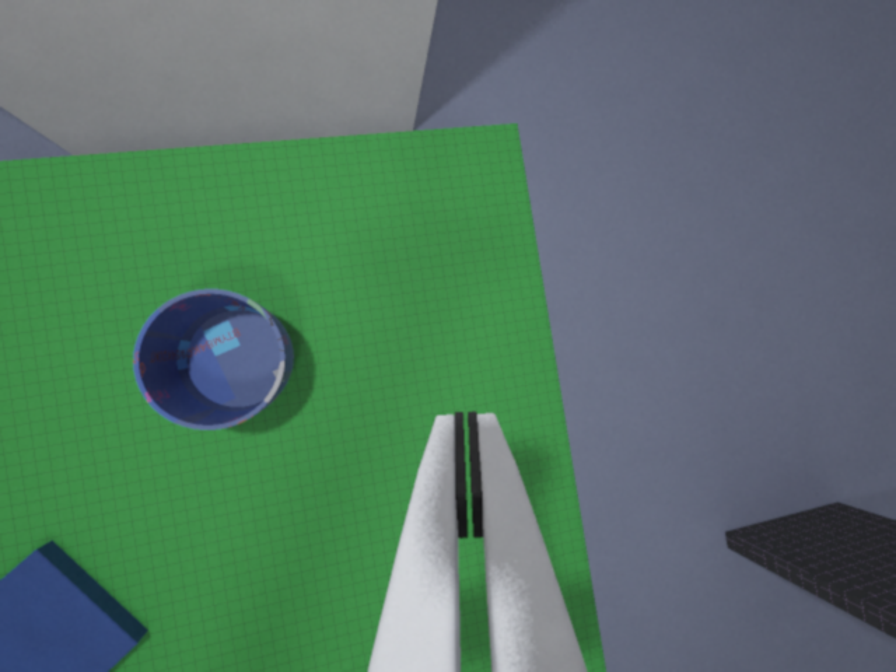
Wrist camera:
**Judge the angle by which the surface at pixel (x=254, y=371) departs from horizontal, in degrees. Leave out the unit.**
0

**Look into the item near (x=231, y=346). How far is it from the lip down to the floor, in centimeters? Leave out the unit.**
6.9

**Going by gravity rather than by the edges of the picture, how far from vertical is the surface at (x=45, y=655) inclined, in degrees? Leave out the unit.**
90

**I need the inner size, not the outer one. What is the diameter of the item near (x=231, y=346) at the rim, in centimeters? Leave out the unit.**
9.2

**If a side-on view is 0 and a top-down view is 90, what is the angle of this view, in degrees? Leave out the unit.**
80

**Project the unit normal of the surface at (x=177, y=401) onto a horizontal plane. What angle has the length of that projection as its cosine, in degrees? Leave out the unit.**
3

